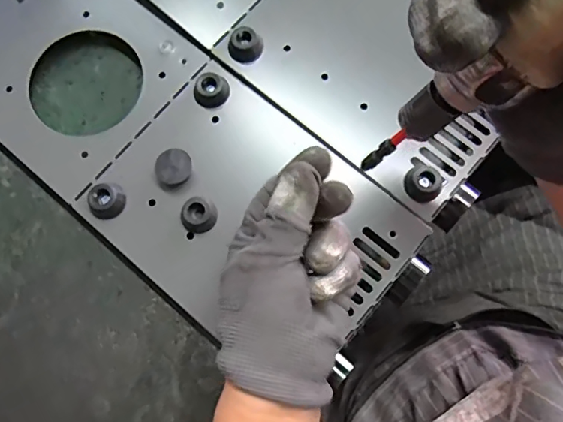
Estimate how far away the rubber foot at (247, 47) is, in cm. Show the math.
Edge pixels: (245, 25), (245, 63)
Real size ~ 2.8 cm
Apparent size = 63 - 25 = 38 px
Focal length ~ 490 px
Depth = focal length * real size / apparent size = 490 * 2.8 / 38 = 36.1 cm
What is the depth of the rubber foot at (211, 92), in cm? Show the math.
Edge pixels: (193, 90), (230, 90)
Real size ~ 2.7 cm
Apparent size = 230 - 193 = 37 px
Depth = focal length * real size / apparent size = 490 * 2.7 / 37 = 35.8 cm
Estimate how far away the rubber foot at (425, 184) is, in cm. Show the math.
Edge pixels: (403, 180), (443, 180)
Real size ~ 2.8 cm
Apparent size = 443 - 403 = 40 px
Depth = focal length * real size / apparent size = 490 * 2.8 / 40 = 34.3 cm
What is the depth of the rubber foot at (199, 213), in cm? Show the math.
Edge pixels: (180, 215), (217, 215)
Real size ~ 2.6 cm
Apparent size = 217 - 180 = 37 px
Depth = focal length * real size / apparent size = 490 * 2.6 / 37 = 34.4 cm
